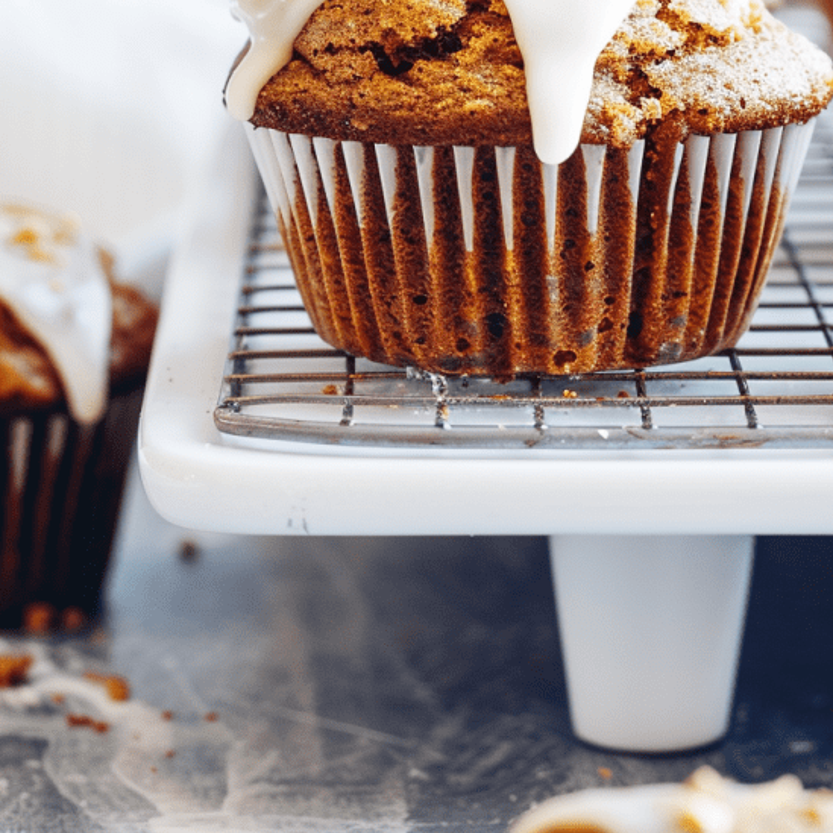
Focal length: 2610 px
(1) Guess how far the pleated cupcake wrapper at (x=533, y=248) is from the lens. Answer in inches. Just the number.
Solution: 13.3
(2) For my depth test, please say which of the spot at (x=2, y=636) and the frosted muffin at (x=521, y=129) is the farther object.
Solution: spot at (x=2, y=636)
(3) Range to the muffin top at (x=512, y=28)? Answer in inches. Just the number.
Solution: 13.0
